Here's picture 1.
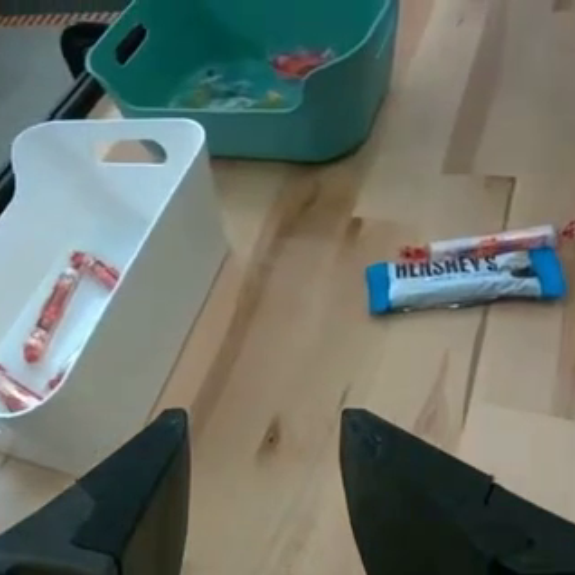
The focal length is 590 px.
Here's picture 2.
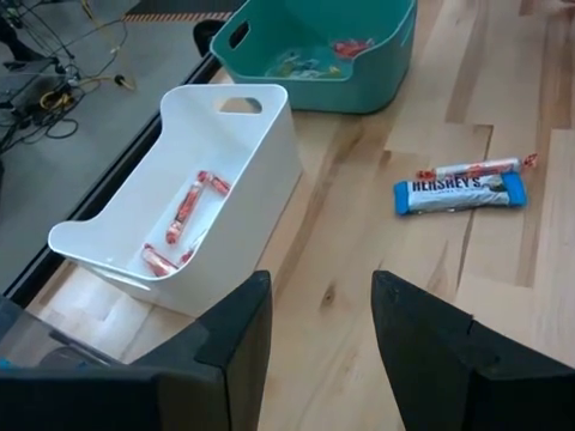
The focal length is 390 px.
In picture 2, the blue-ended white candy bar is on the right.
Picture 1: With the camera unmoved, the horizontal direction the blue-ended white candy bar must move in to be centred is left.
